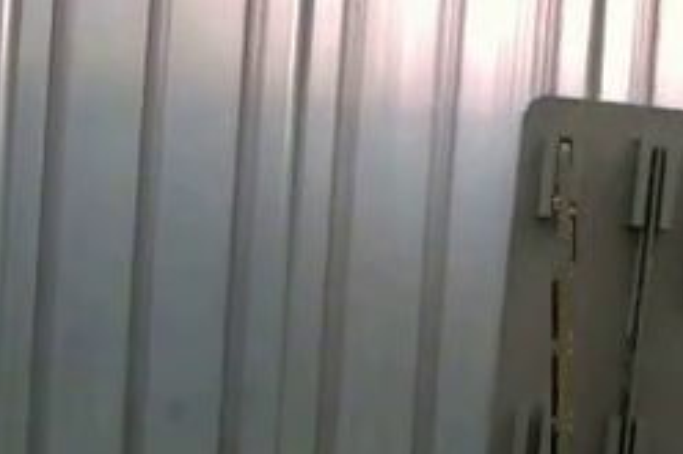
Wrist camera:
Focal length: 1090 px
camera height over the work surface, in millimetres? 446 mm
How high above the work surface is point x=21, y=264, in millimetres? 0 mm
